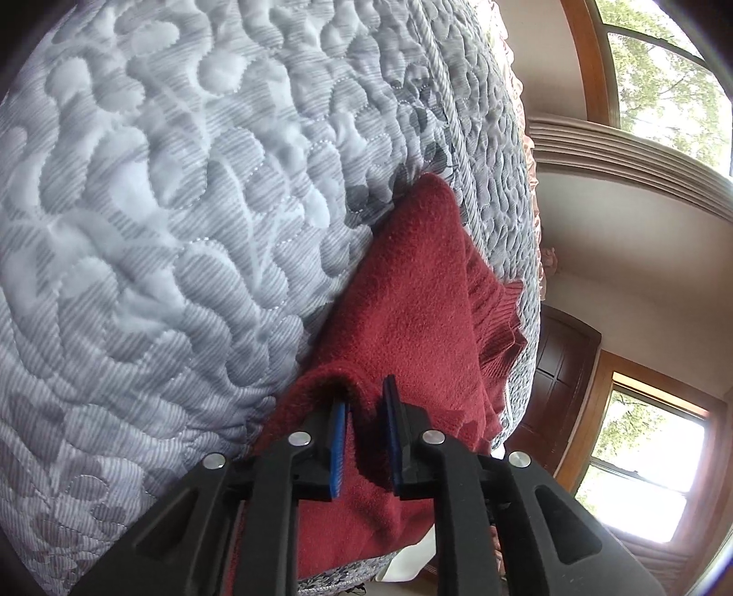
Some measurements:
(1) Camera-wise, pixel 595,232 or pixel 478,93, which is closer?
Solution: Pixel 478,93
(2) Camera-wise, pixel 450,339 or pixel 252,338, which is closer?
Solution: Pixel 252,338
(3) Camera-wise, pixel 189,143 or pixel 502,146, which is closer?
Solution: Pixel 189,143
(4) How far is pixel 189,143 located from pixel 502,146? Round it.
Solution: About 10 inches
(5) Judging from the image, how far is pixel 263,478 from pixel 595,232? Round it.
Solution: About 84 inches
